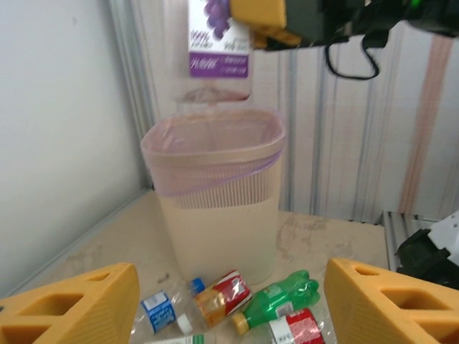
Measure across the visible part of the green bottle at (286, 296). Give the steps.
Physical span ≈ 16.0 cm
Endpoints: (233, 323), (317, 282)
Span in pixels = √((317 - 233)² + (323 - 282)²) = 93 px
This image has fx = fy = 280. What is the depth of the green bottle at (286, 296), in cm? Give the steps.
Depth = focal length × physical span / span in pixels = 280 × 16.0 / 93 = 48.2 cm
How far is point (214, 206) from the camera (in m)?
0.455
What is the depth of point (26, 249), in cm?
68.0
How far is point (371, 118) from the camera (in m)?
0.659
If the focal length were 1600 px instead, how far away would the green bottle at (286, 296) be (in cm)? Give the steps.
Depth = focal length × physical span / span in pixels = 1600 × 16.0 / 93 = 275.3 cm
